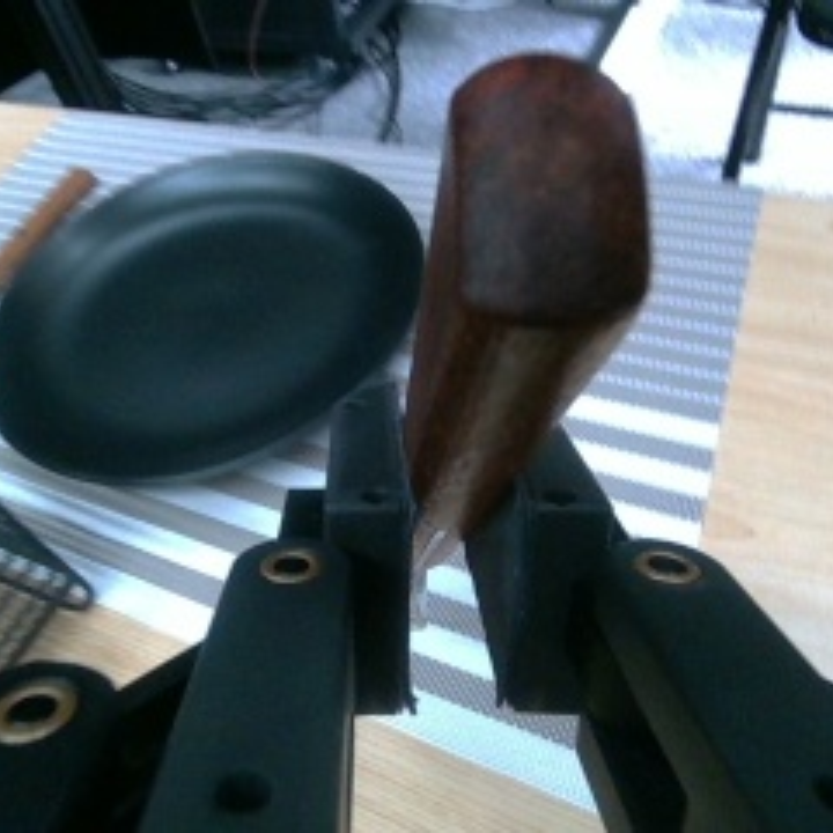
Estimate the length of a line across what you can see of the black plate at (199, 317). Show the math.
Real span ≈ 20.5 cm
Edge pixels: (2, 430), (396, 205)
Apparent span = √((396 - 2)² + (430 - 205)²) = 454 px
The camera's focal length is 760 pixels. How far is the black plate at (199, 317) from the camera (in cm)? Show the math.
Depth = focal length × real span / apparent span = 760 × 20.5 / 454 = 34.3 cm
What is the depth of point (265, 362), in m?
0.340
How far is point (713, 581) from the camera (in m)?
0.068
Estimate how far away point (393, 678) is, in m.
0.081
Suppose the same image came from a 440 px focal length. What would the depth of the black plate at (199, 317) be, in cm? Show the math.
Depth = focal length × real span / apparent span = 440 × 20.5 / 454 = 19.9 cm
